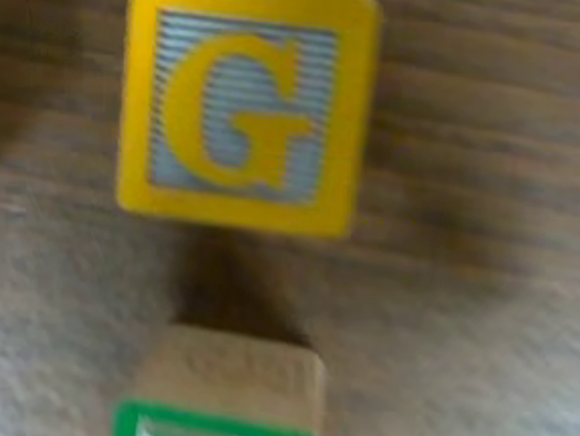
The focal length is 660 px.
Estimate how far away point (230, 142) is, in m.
0.088
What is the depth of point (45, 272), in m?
0.127
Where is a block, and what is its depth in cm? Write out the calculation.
Position in the image: (252, 53)
Edge pixels: (124, 90), (368, 118)
Span in pixels = sqrt((368 - 124)^2 + (118 - 90)^2) = 246 px
Physical span: about 3.3 cm
Distance = focal length * physical span / span in pixels = 660 * 3.3 / 246 = 8.9 cm
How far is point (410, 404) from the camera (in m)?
0.129
